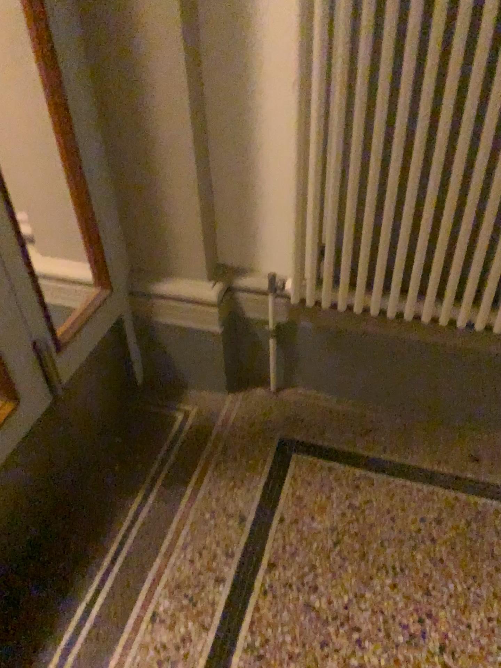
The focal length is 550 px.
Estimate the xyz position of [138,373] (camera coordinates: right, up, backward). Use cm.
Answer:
(-39, -16, -196)

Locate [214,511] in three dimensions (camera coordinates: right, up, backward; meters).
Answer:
(-0.10, -0.52, -1.55)

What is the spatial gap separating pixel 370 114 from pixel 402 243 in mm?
383

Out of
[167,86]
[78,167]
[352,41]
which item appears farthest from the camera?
[78,167]

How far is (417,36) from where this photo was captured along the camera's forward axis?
44.1 inches

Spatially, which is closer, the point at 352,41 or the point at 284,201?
the point at 352,41

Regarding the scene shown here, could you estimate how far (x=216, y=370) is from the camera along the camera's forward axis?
1.88 m

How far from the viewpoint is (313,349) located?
183 centimetres

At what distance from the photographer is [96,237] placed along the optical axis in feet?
5.24

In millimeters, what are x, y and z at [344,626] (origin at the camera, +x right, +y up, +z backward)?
(225, -709, -1312)

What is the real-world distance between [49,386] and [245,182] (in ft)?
2.54

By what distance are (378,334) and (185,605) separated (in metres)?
0.93

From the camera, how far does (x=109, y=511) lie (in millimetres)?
1553

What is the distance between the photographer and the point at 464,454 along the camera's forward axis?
5.50 ft

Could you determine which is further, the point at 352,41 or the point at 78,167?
the point at 78,167

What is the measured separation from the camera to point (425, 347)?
5.55 feet

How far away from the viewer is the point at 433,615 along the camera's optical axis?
1324 millimetres

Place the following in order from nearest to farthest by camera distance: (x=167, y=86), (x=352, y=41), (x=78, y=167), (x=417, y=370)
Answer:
(x=352, y=41) → (x=167, y=86) → (x=78, y=167) → (x=417, y=370)

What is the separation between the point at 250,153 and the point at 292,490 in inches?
37.7

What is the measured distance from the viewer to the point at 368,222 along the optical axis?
150 cm

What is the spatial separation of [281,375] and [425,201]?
803 millimetres

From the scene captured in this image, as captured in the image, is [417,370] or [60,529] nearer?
[60,529]

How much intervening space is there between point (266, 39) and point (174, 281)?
73 centimetres
